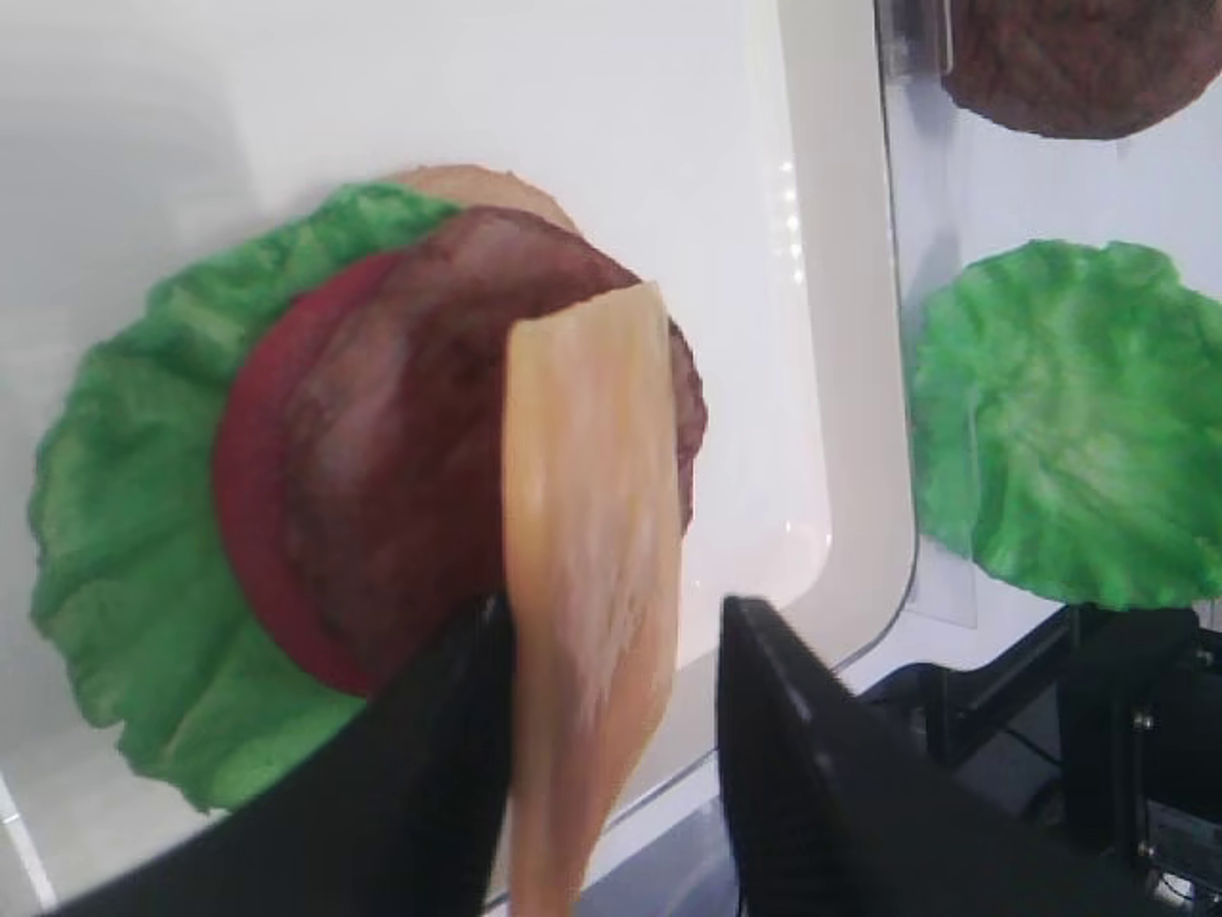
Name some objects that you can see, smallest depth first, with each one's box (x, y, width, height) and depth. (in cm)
brown meat patty: [283, 206, 423, 476], 14.6 cm
red tomato slice: [212, 252, 185, 443], 14.6 cm
green lettuce leaf: [31, 183, 425, 627], 14.9 cm
white tray: [0, 0, 913, 896], 24.6 cm
brown meat patty: [943, 0, 279, 139], 25.3 cm
green lettuce leaf: [911, 243, 311, 366], 28.9 cm
white tray: [842, 76, 380, 614], 32.6 cm

